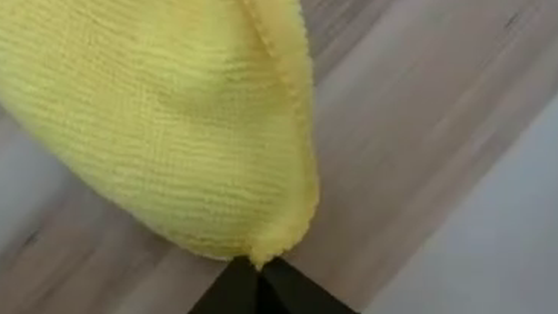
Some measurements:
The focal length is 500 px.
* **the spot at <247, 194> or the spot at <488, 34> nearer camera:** the spot at <247, 194>
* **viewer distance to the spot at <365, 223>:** 12.0 cm
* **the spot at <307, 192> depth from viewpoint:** 10.9 cm
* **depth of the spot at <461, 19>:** 12.5 cm
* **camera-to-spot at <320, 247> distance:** 11.8 cm
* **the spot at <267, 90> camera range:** 10.5 cm
